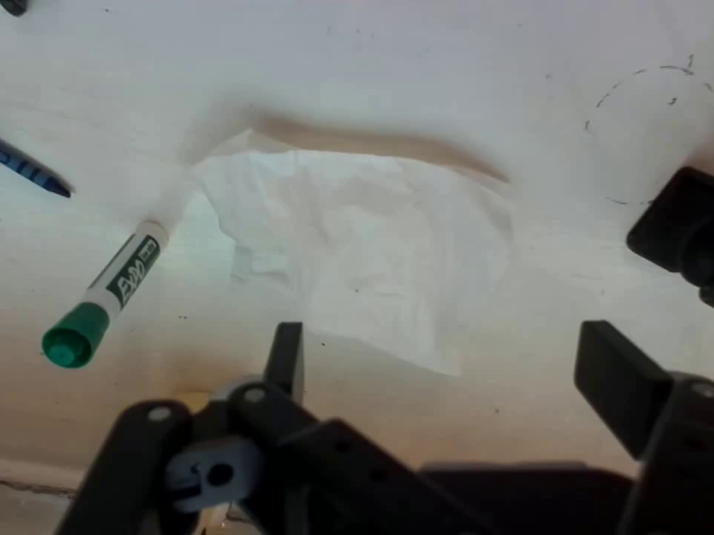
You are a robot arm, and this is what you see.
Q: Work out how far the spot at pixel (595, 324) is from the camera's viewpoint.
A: I'd say 15.5 cm.
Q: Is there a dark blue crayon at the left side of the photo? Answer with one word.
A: Yes
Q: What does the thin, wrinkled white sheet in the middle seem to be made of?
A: It seems to be made of thin paper, like tissue.
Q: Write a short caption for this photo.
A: Robot gripper above a cluttered white surface
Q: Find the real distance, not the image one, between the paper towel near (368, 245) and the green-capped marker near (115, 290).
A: My estimate is 14.7 cm.
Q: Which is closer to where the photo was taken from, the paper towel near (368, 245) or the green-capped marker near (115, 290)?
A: The green-capped marker.
